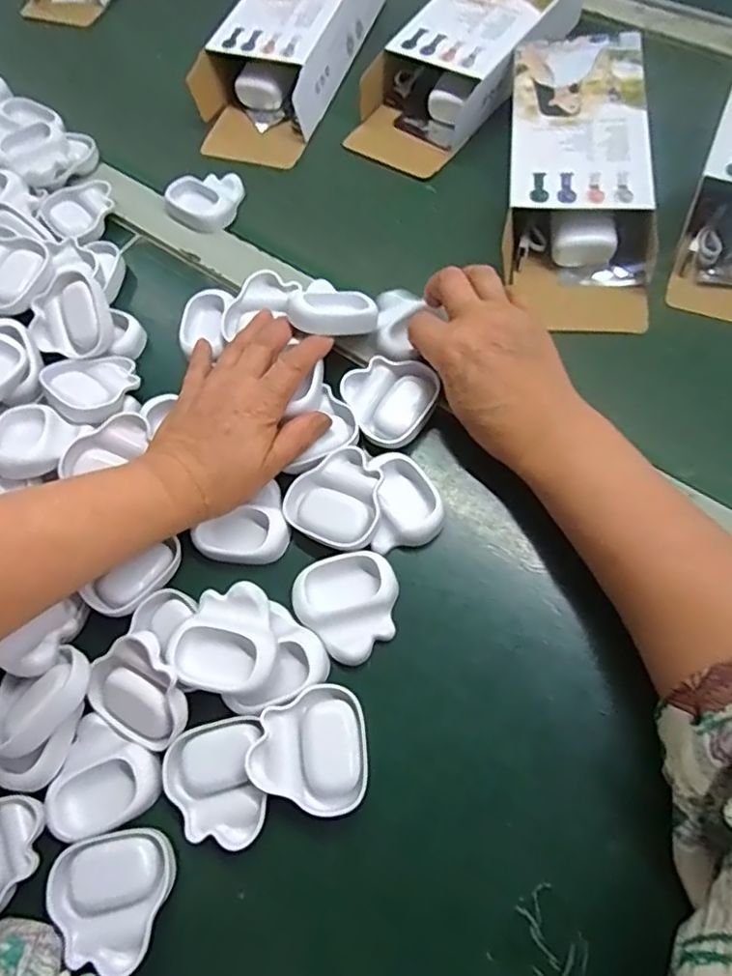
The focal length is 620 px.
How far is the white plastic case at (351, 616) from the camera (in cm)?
36.8
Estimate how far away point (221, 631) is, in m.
0.34
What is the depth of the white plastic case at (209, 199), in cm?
52.9
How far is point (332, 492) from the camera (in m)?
0.38
